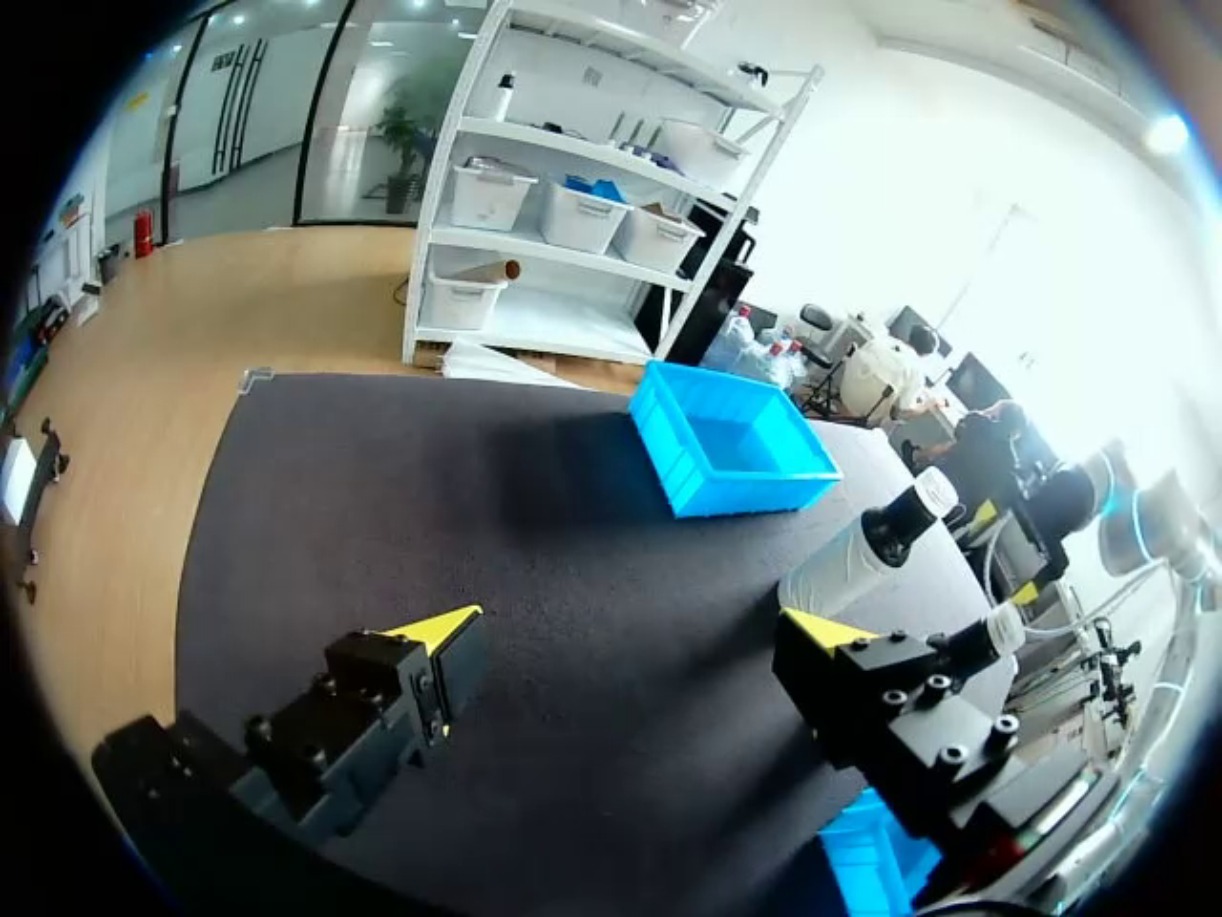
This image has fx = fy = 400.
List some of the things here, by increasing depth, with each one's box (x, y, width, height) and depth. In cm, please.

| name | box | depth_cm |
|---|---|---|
| white bottle | [777, 468, 182, 149] | 29.1 |
| blue plastic bin | [630, 361, 212, 157] | 51.0 |
| white plastic storage bin | [453, 159, 85, 72] | 101.6 |
| white metal shelf | [458, 117, 277, 93] | 102.8 |
| white plastic storage bin | [655, 118, 95, 73] | 108.6 |
| white metal shelf | [430, 214, 261, 78] | 114.9 |
| white plastic storage bin | [540, 181, 92, 73] | 116.2 |
| white plastic storage bin | [420, 267, 88, 64] | 127.0 |
| white plastic storage bin | [615, 204, 90, 69] | 128.9 |
| white metal shelf | [416, 285, 237, 80] | 154.8 |
| white bottle | [699, 306, 55, 65] | 183.7 |

